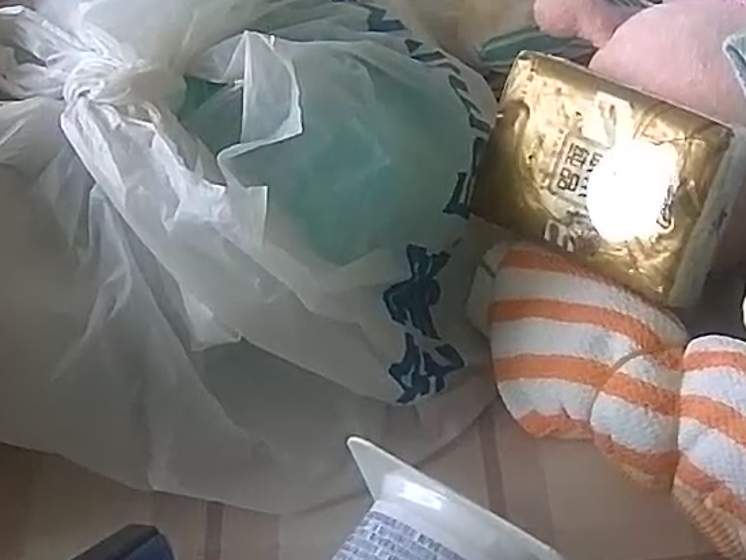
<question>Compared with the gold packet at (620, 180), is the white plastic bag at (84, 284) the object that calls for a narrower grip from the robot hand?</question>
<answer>No</answer>
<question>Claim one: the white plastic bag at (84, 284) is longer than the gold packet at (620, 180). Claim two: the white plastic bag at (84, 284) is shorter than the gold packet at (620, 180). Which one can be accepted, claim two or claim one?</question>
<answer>Claim one</answer>
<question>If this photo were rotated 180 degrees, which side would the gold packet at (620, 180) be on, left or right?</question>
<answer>Left</answer>
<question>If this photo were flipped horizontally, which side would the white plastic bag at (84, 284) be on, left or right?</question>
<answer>Right</answer>
